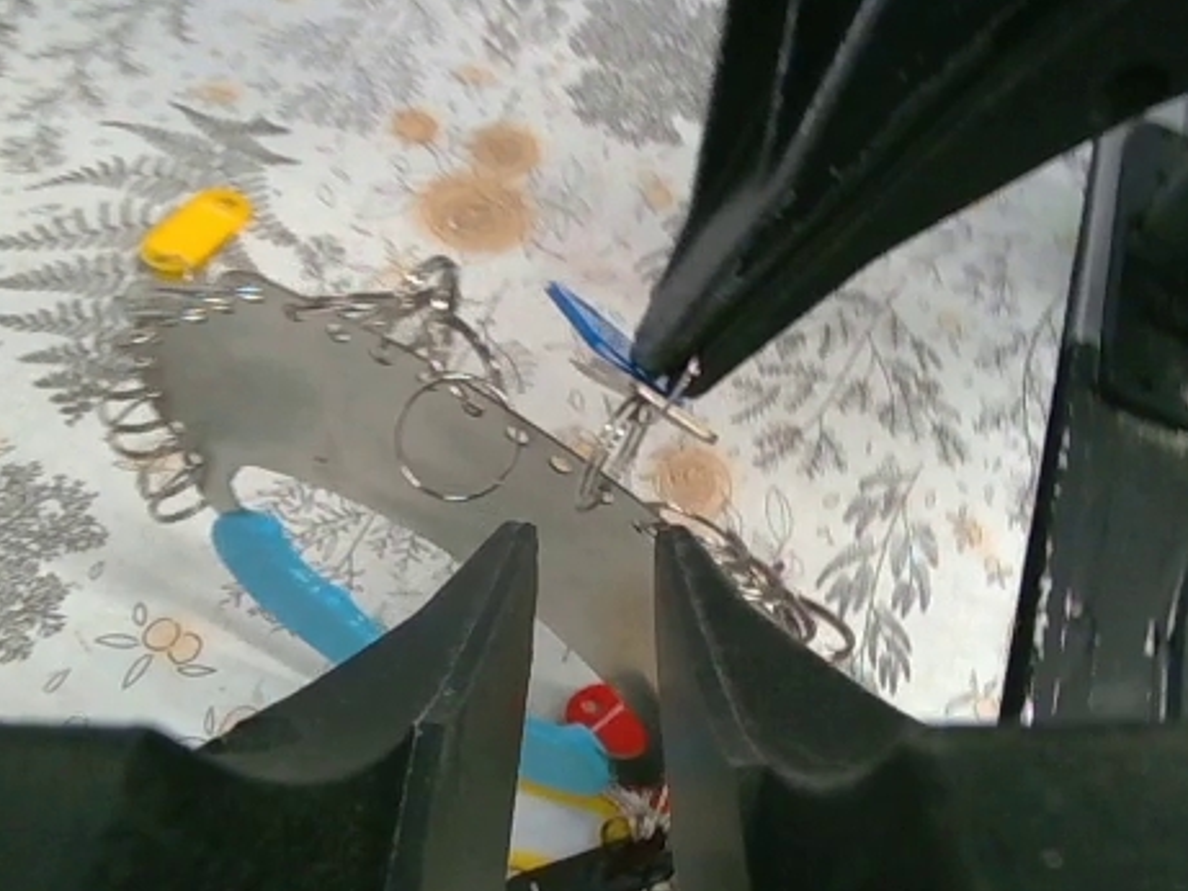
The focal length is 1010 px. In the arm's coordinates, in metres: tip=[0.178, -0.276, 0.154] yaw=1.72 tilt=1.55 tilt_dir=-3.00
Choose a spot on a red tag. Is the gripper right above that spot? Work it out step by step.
Red tag: pixel (599, 712)
Where the gripper would land: (510, 825)
Offset right in the image ≈ 0.021 m
Offset up in the image ≈ 0.028 m
Image right, in the arm's axes = (cos(yaw), sin(yaw)) = (cos(1.72), sin(1.72)) = (-0.149, 0.989)
Image up, in the arm's axes = (-sin(yaw), cos(yaw)) = (-0.989, -0.149)
Move = offset right × image right + offset up × image up = 0.021 × (-0.149, 0.989) + 0.028 × (-0.989, -0.149) = (-0.031, 0.017) m
Target = tip + move = (0.178, -0.276) + (-0.031, 0.017) = (0.147, -0.259) m
Distance to move = √((-0.031)² + 0.017²) = 0.035 m
Lined up (within 0.02 m)? 0.035 ≥ 0.02, so no
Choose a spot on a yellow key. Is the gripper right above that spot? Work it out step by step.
Yellow key: pixel (210, 217)
Where the gripper would land: (510, 825)
Offset right in the image ≈ -0.122 m
Offset up in the image ≈ 0.202 m
Image right, in the arm's axes = (cos(yaw), sin(yaw)) = (cos(1.72), sin(1.72)) = (-0.149, 0.989)
Image up, in the arm's axes = (-sin(yaw), cos(yaw)) = (-0.989, -0.149)
Move = offset right × image right + offset up × image up = -0.122 × (-0.149, 0.989) + 0.202 × (-0.989, -0.149) = (-0.182, -0.151) m
Target = tip + move = (0.178, -0.276) + (-0.182, -0.151) = (-0.004, -0.427) m
Distance to move = √((-0.182)² + (-0.151)²) = 0.236 m
Lined up (within 0.02 m)? 0.236 ≥ 0.02, so no
